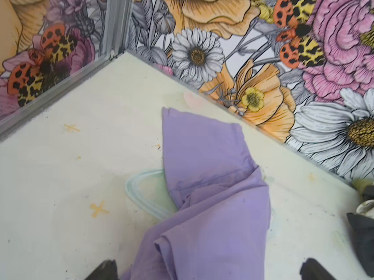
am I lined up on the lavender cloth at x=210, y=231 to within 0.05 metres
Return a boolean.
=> false
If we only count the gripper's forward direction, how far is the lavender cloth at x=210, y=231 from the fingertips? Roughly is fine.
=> 0.12 metres
